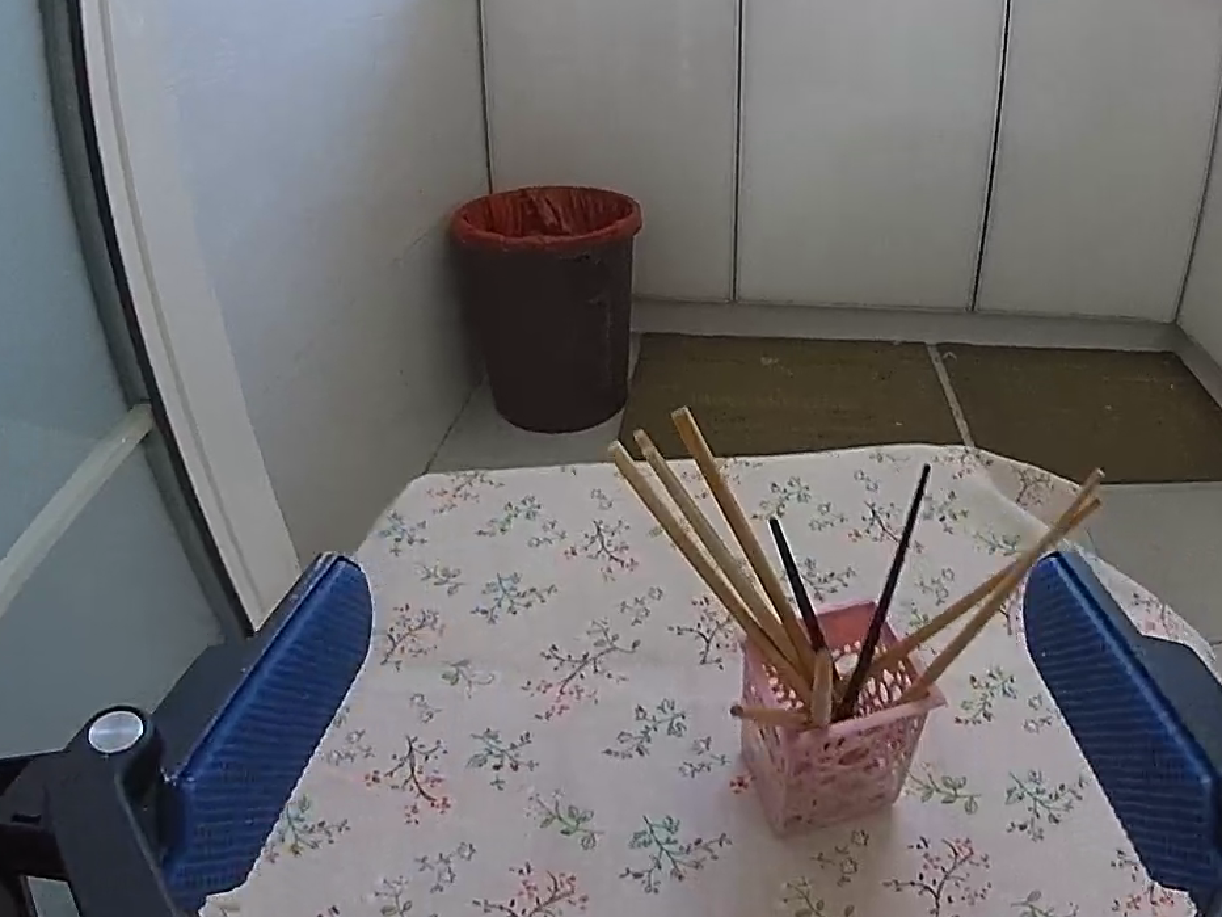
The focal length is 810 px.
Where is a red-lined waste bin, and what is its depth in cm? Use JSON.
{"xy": [544, 253], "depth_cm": 100.3}
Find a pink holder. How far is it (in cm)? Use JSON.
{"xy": [835, 774], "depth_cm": 33.7}
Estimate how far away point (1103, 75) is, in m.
1.111
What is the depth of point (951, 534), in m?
0.566
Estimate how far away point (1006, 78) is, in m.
1.132
